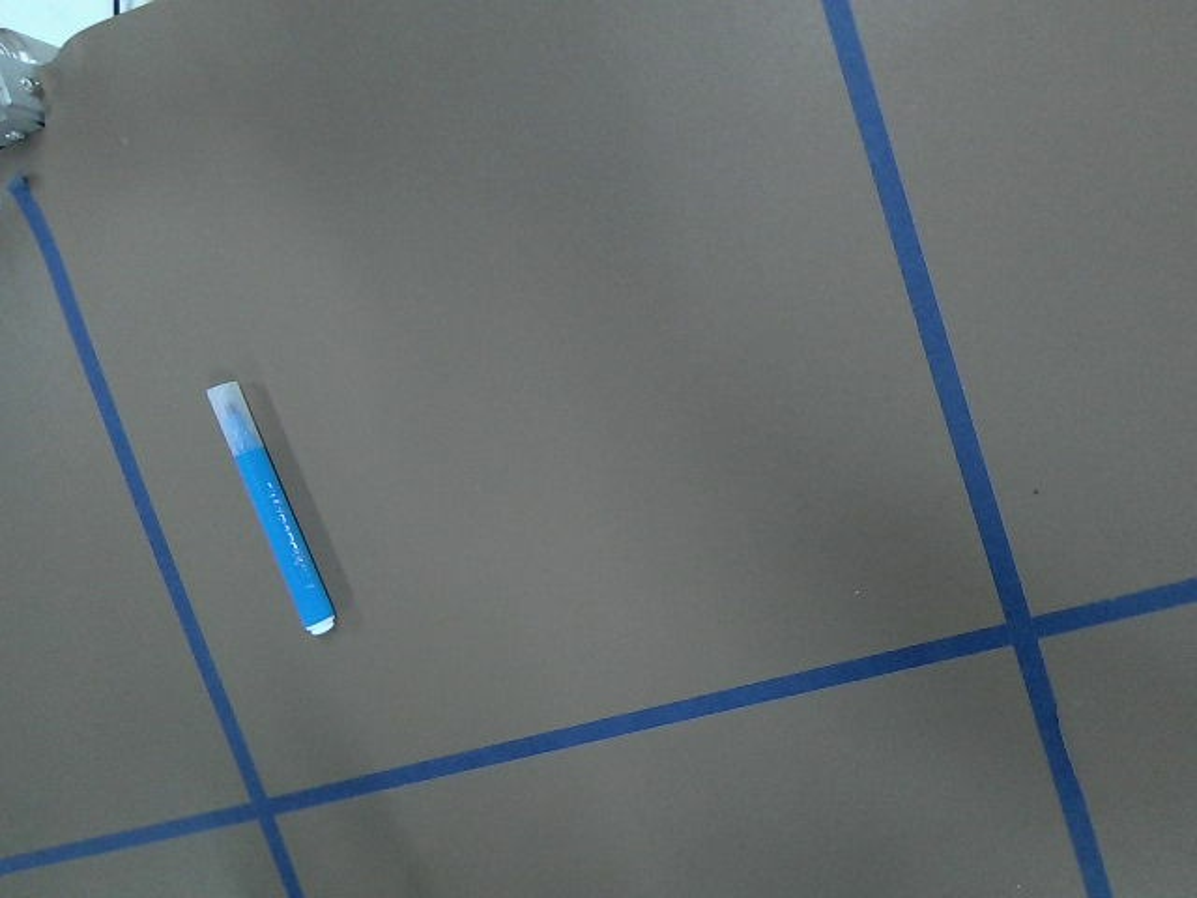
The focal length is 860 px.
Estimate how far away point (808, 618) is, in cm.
39.0
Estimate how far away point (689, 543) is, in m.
0.397
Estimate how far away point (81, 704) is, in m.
0.484
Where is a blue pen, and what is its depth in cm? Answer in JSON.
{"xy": [227, 397], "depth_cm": 42.8}
